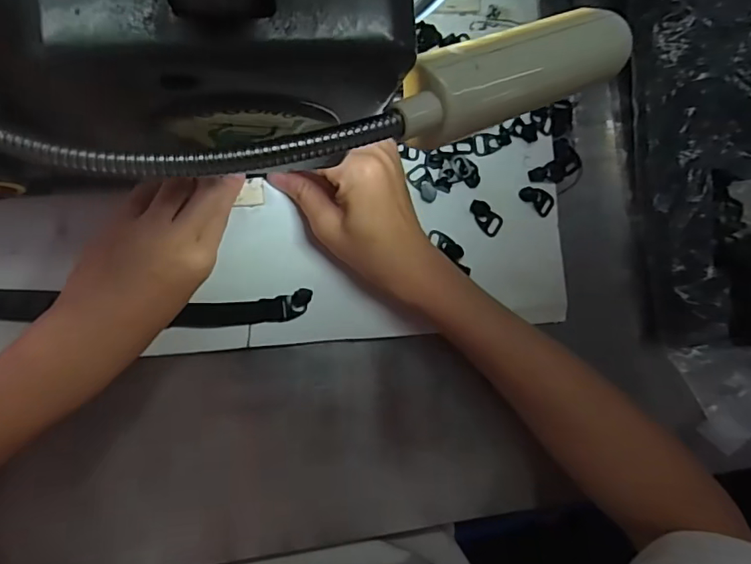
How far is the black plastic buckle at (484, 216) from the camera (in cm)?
35.2
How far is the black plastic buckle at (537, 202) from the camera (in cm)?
35.9
